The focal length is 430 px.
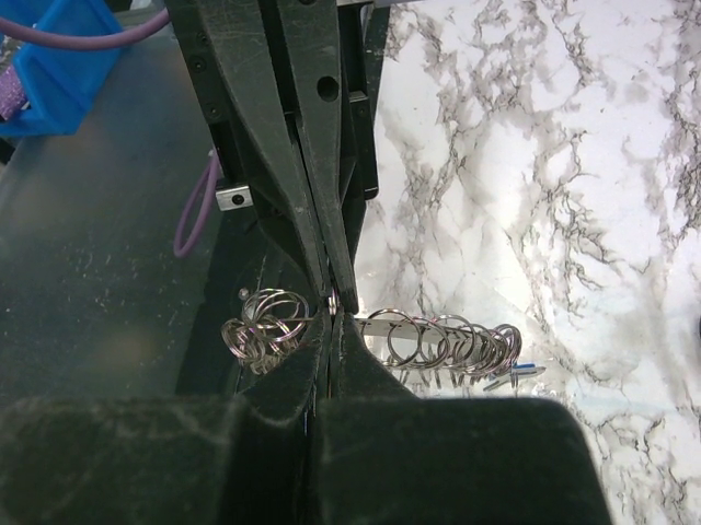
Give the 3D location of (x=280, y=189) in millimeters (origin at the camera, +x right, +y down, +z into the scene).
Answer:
(-26, -26, 152)

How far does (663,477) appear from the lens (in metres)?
0.293

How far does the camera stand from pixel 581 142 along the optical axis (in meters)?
0.425

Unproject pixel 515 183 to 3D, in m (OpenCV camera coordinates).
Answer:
(0.159, -0.080, 0.421)

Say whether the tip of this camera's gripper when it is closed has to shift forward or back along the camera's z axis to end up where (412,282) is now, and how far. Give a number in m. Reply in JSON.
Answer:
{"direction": "forward", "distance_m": 0.250}

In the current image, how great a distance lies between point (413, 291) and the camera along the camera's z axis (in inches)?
15.56

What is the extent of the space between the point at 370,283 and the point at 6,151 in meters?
0.593

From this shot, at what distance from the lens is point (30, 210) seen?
56.5cm

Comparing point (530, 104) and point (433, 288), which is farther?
point (530, 104)

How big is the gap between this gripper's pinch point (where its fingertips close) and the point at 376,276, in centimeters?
26.3

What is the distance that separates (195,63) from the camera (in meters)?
0.167

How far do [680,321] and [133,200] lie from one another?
57.7 centimetres

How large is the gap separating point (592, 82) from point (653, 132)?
8.7cm

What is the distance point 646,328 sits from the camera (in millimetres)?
337

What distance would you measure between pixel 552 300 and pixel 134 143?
54.7 cm

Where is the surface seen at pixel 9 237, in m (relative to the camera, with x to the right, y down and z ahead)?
(-0.445, -0.035, 0.549)

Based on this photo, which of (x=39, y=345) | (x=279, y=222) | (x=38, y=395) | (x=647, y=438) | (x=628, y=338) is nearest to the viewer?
(x=279, y=222)

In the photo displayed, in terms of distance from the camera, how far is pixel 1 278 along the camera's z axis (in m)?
0.519

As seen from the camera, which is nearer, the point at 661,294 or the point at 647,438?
the point at 647,438

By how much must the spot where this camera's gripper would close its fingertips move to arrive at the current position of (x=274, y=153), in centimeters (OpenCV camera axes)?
(-2.2, -5.9, 0.3)

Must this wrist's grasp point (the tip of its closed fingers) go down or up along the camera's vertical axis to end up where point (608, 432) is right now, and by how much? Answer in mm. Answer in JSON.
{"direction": "down", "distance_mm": 103}

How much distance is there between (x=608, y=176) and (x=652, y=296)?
12.3 centimetres

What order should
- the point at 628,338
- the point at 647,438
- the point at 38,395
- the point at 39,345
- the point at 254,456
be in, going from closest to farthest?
the point at 254,456
the point at 647,438
the point at 628,338
the point at 38,395
the point at 39,345

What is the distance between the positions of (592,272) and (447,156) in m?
0.183

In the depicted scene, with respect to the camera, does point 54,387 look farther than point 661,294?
Yes

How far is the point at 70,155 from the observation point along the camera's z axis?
23.49 inches

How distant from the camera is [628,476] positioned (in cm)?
29.8
